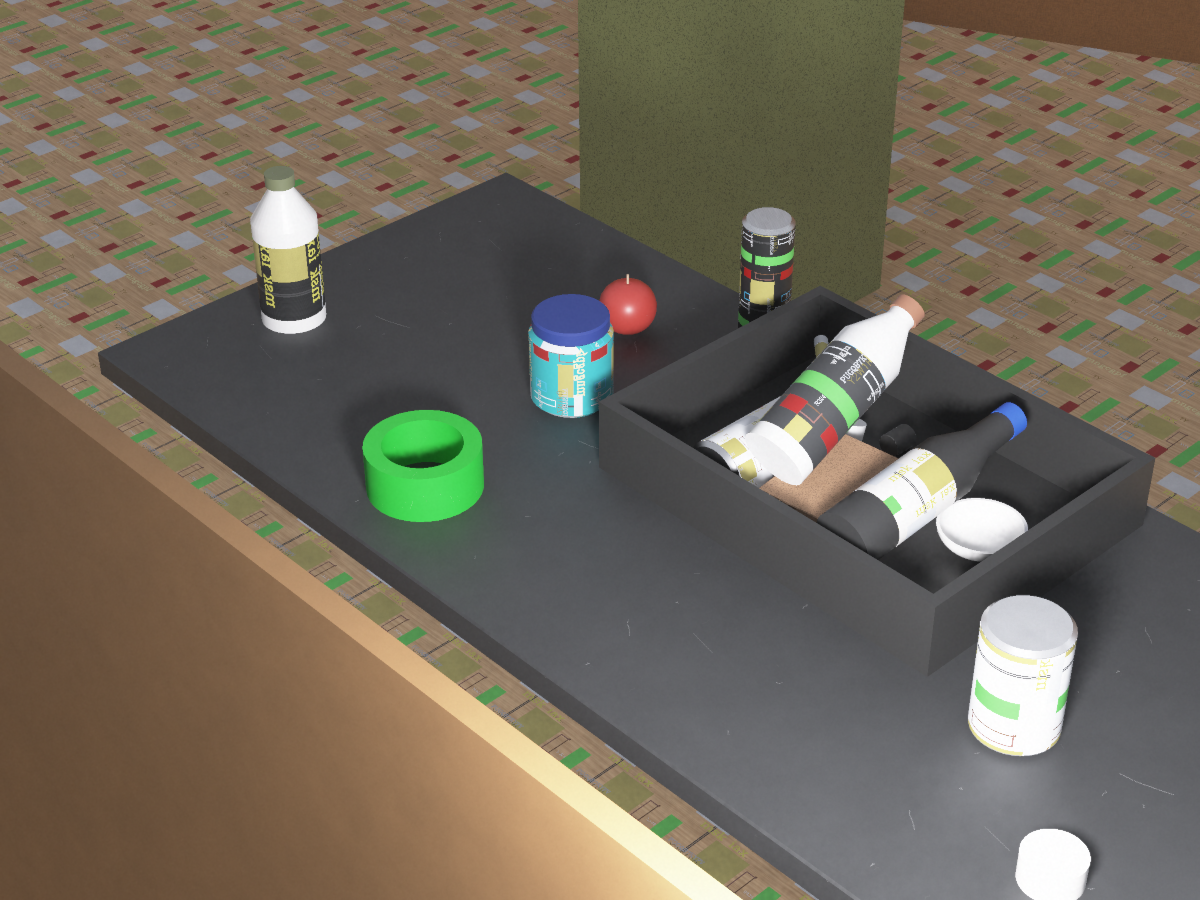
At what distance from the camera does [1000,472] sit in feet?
6.421

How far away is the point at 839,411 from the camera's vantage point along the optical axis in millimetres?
1846

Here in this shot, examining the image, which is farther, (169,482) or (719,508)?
(719,508)

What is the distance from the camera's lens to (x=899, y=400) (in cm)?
205.4

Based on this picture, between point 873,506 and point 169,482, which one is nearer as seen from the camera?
point 169,482

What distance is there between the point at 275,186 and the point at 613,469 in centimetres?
45.5

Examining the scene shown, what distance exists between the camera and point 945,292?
157.77 inches

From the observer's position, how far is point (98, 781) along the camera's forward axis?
1.843 meters

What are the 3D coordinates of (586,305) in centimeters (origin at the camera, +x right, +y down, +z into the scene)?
(-1.3, -13.9, 202.1)

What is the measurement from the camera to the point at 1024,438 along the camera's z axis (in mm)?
1947

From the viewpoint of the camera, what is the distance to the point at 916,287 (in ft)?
13.198

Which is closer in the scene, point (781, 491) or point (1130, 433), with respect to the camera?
point (781, 491)

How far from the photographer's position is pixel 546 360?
2.000 m

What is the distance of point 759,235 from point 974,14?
307.7 centimetres

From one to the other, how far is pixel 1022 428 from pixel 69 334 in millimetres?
2437

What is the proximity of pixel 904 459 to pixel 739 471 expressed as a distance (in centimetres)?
14.9

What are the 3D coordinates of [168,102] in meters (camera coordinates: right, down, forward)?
(-0.962, -0.775, 4.678)
